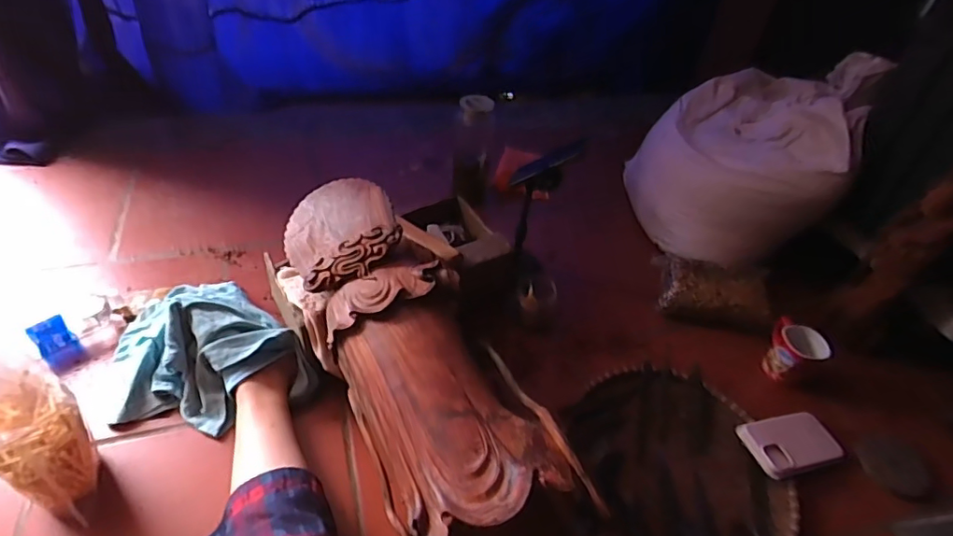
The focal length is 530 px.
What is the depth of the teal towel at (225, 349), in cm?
82.4
